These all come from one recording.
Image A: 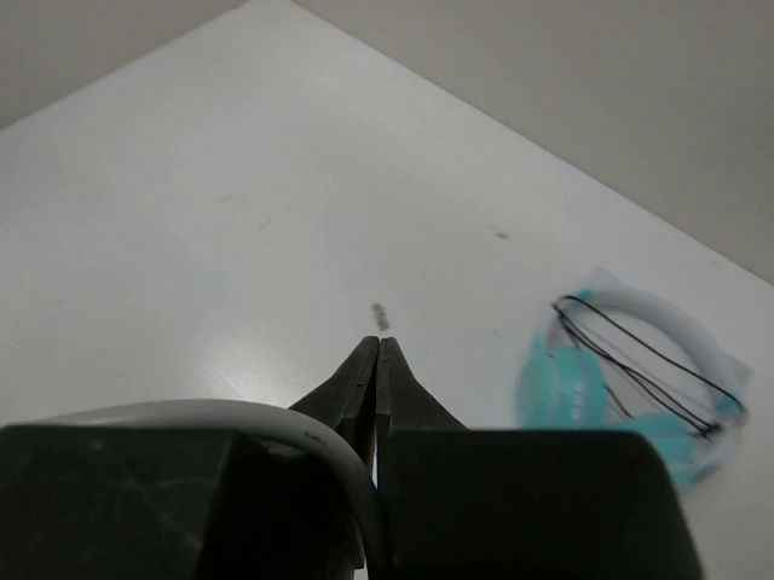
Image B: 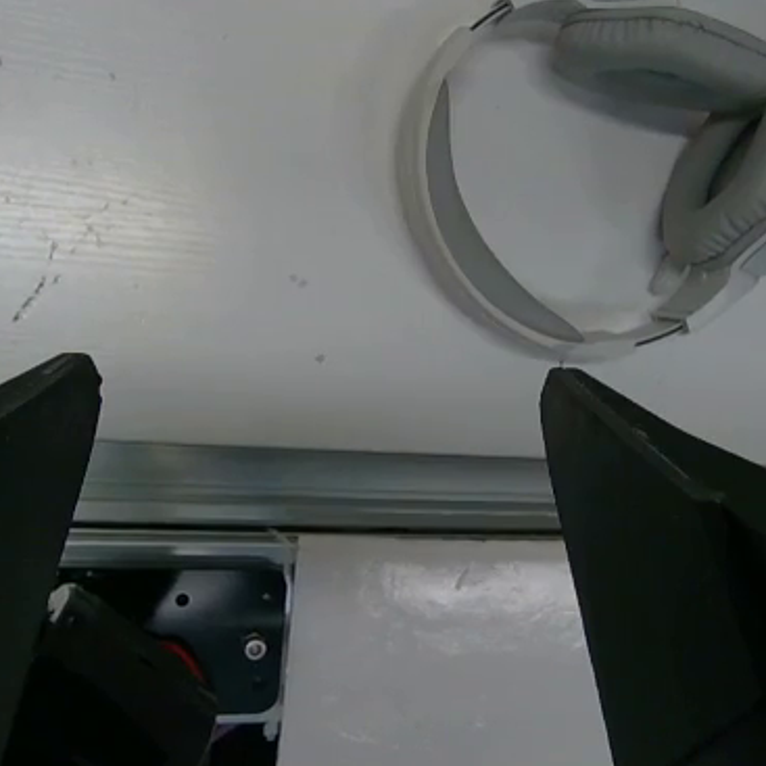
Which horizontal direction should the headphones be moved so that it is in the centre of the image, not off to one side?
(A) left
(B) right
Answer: (A)
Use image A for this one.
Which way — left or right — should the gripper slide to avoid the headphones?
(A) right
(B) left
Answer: (B)
